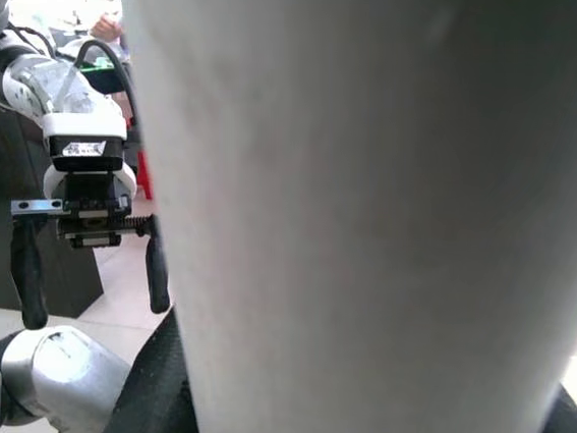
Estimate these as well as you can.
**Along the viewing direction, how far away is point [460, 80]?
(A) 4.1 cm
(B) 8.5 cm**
(A)

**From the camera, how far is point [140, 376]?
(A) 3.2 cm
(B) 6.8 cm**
(B)

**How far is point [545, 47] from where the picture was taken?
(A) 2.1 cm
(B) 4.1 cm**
(B)

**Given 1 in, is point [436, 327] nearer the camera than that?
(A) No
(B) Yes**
(A)

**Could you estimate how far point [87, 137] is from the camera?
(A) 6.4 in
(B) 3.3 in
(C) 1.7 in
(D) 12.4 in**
(D)

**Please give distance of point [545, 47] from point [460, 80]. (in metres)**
0.009 m

